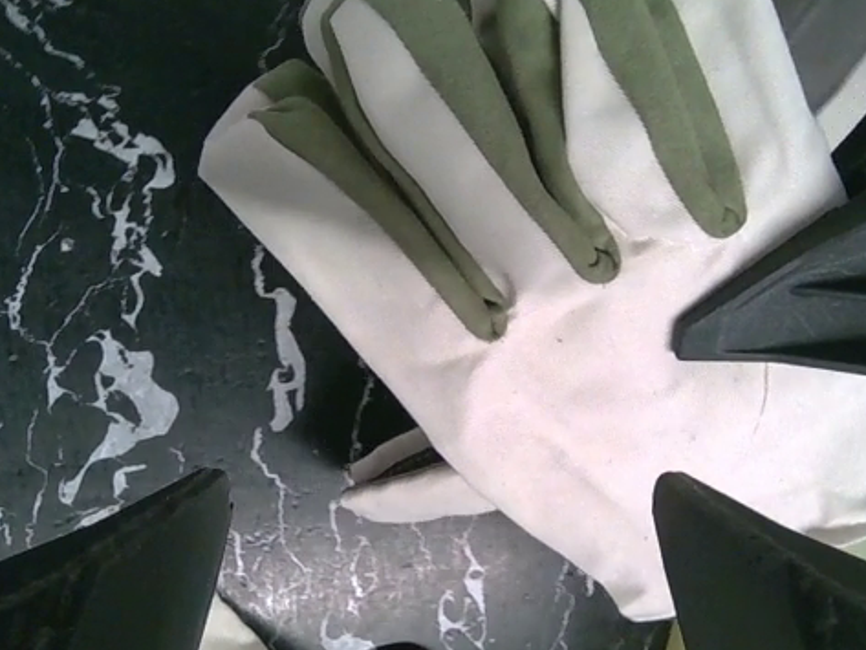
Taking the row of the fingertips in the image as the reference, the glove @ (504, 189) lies above it.
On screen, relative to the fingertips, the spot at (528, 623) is lower.
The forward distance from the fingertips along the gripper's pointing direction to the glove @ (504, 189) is 7 cm.
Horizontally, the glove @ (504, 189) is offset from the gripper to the right.
